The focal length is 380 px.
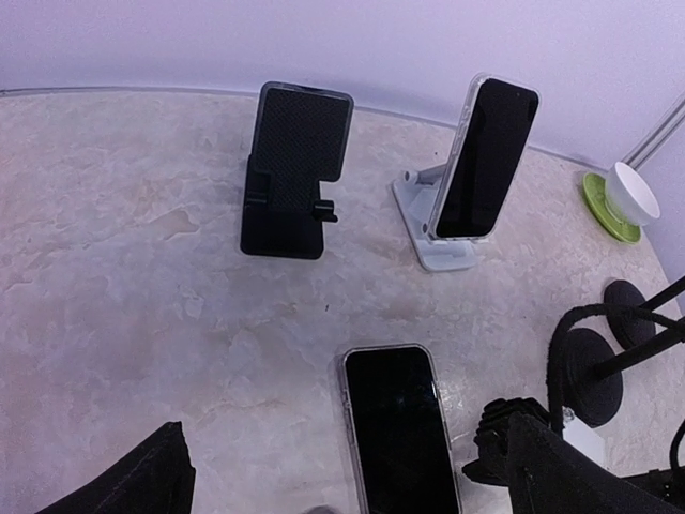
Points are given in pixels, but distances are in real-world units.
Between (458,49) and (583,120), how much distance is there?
30.4 centimetres

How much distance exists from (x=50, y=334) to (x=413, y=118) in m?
0.506

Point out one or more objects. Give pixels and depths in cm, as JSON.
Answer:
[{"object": "ribbed black stand", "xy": [293, 170], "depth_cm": 27.0}, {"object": "flat phone", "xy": [398, 427], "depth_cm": 25.4}, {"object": "upright phone", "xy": [487, 155], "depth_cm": 28.9}, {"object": "white stand", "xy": [439, 247], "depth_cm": 35.8}]

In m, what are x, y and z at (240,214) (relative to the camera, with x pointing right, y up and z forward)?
(-0.090, 0.038, 0.322)

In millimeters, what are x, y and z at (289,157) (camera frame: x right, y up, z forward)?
(-39, 72, 266)

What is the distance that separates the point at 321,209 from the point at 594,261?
40.6 cm

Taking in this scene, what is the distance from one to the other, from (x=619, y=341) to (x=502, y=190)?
27.5 centimetres

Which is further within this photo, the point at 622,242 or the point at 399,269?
the point at 622,242

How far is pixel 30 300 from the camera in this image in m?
0.222

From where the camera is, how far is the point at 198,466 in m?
0.209

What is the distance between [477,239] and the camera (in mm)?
348

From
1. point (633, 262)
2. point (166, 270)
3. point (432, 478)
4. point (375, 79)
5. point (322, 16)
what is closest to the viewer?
point (432, 478)

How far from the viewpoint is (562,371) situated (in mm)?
326

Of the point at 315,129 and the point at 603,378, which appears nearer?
the point at 315,129

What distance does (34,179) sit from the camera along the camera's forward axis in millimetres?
273

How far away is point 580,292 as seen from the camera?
407 mm

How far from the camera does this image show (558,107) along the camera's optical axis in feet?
1.711

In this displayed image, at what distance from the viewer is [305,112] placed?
254mm
